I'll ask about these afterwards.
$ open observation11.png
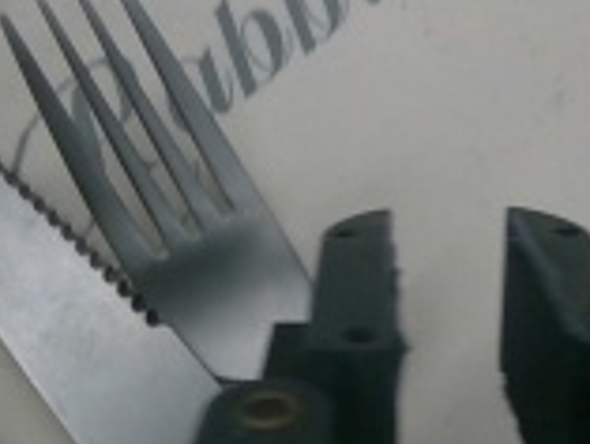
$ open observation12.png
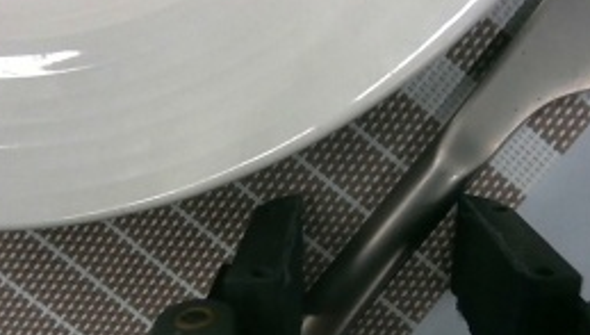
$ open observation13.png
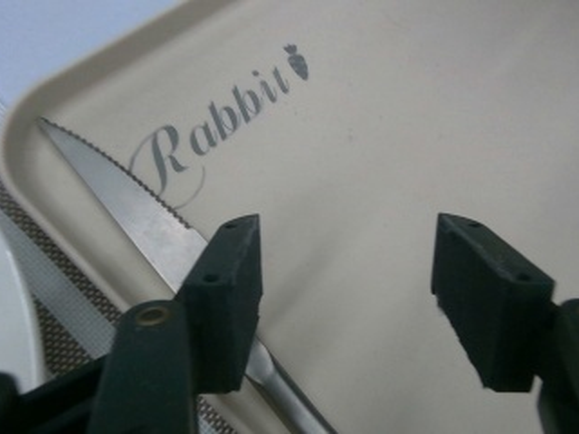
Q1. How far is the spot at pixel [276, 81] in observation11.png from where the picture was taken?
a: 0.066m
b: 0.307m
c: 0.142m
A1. c

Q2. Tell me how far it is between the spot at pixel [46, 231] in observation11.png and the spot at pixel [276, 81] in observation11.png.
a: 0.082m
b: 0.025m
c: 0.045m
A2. c

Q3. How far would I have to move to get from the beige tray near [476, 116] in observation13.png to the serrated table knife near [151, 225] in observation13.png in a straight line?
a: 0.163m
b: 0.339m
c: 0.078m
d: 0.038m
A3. a

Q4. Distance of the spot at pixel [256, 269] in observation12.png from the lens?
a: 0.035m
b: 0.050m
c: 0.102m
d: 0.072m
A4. d

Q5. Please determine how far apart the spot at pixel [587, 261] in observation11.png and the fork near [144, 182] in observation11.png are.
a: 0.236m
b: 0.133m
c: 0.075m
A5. c

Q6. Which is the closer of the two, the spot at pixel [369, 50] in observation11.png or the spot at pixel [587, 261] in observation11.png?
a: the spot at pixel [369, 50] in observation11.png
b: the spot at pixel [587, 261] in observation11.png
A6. b

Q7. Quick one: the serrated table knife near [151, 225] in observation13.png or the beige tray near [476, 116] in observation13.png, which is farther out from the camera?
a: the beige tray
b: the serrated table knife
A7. a

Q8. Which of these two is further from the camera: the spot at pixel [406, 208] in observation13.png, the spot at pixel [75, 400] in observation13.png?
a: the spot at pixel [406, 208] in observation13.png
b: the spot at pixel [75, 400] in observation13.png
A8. a

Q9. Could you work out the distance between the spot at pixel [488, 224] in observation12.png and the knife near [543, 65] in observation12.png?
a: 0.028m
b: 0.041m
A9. b

